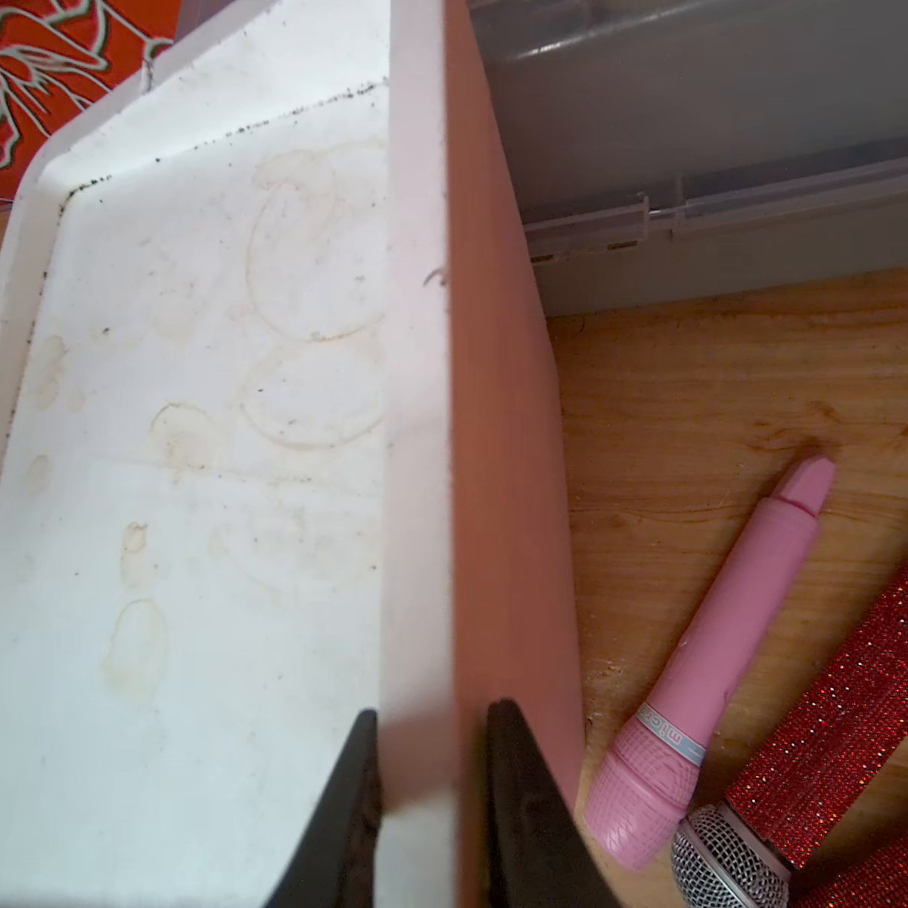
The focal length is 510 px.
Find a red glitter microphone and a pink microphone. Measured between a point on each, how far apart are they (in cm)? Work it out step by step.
Red glitter microphone: at (889, 694), depth ≈ 24.6 cm
Pink microphone: at (725, 653), depth ≈ 27.4 cm
Gap in the image plane ≈ 6.5 cm
Depth gap = 27.4 − 24.6 = 2.8 cm
Straight-line distance = √(gap in the image plane² + depth gap²) = √(6.5² + 2.8²) = 7.1 cm
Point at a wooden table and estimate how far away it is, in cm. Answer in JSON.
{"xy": [866, 377], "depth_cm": 31.0}
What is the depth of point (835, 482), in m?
0.303
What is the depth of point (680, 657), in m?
0.285
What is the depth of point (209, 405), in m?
0.151
